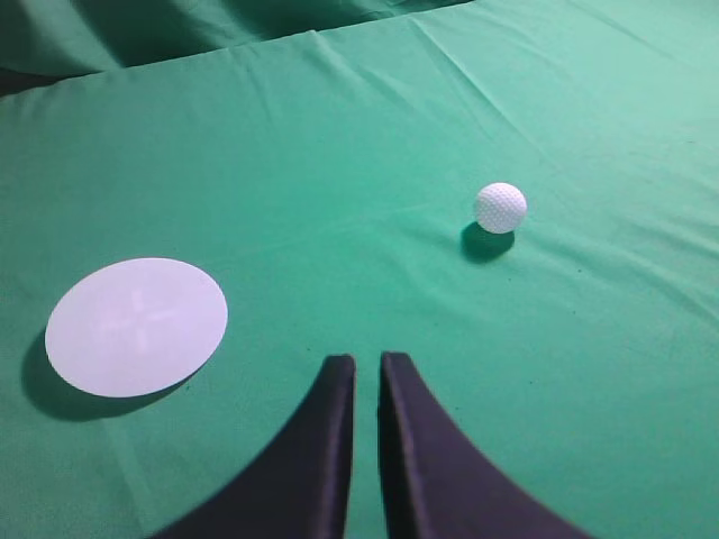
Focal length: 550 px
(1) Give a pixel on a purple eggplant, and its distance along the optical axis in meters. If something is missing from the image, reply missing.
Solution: missing
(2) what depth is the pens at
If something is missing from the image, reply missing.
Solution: missing
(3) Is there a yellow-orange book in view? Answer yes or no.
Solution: no
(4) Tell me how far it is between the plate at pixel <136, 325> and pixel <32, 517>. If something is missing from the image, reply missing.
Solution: 0.128 meters
